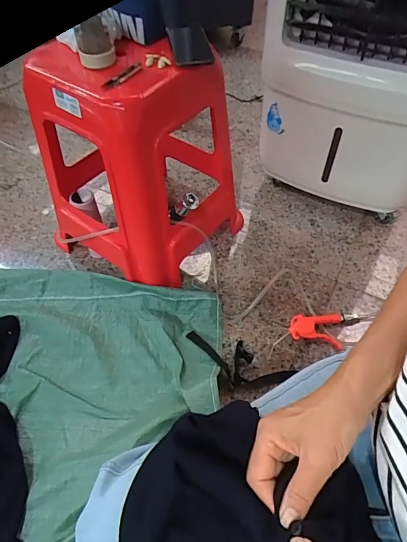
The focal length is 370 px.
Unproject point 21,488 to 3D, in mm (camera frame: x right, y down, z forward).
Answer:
(-336, 402, 691)

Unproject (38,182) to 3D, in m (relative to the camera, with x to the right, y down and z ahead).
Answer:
(-0.535, -0.287, 1.215)

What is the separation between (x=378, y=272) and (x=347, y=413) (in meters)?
0.80

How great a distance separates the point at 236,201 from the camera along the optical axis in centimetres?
113.9

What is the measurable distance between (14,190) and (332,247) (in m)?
1.00

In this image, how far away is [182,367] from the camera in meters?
0.85

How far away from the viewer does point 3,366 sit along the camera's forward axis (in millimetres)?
843

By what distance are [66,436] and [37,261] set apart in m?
0.49

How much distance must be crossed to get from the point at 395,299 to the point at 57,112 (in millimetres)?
655

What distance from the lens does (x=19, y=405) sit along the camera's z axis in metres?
0.80

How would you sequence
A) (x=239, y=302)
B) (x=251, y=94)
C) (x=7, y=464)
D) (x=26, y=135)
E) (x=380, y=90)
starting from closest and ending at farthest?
(x=7, y=464) < (x=380, y=90) < (x=239, y=302) < (x=26, y=135) < (x=251, y=94)

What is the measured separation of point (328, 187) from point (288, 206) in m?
0.14

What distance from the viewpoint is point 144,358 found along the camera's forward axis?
872 mm

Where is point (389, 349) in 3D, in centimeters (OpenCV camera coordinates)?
(16.6, 7.0, 33.5)

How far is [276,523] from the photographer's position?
0.993ft

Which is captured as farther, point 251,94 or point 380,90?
point 251,94

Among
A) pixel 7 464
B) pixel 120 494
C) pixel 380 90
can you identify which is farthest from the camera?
pixel 380 90

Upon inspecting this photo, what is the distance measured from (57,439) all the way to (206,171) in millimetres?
791

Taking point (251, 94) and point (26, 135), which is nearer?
point (26, 135)

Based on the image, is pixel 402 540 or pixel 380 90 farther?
pixel 380 90

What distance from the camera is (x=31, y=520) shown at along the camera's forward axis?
2.211 ft

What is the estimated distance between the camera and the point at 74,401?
0.81m

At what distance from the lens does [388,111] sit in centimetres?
81.4
